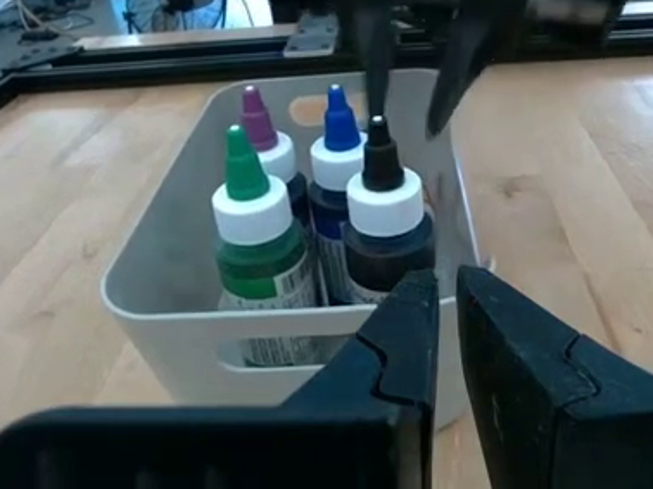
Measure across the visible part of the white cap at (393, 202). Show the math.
Physical size ≈ 2.5 cm
Edge pixels: (350, 208), (422, 199)
Size in the image = √((422 − 350)² + (208 − 199)²) = 73 px
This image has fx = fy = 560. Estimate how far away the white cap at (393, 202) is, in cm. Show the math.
Distance from the camera = focal length × physical size ÷ size in the image = 560 × 2.5 ÷ 73 = 19.2 cm
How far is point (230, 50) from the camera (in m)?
0.58
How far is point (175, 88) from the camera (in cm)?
54.9
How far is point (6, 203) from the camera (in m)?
0.39
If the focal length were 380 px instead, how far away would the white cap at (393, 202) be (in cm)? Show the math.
Distance from the camera = focal length × physical size ÷ size in the image = 380 × 2.5 ÷ 73 = 13.0 cm
